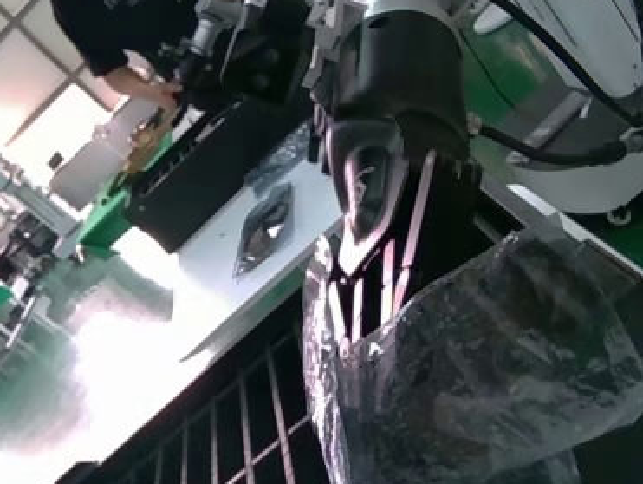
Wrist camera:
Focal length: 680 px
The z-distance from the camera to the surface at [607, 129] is 1.57 meters.
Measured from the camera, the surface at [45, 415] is 3.84 meters away.
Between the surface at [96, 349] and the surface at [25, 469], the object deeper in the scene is the surface at [96, 349].
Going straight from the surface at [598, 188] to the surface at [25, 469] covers 3.19 meters.
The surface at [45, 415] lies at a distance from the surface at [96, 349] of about 0.47 meters.
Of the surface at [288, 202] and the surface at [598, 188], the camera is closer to the surface at [288, 202].
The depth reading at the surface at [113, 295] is 4.61 meters.
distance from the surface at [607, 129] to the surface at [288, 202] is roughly 0.78 meters
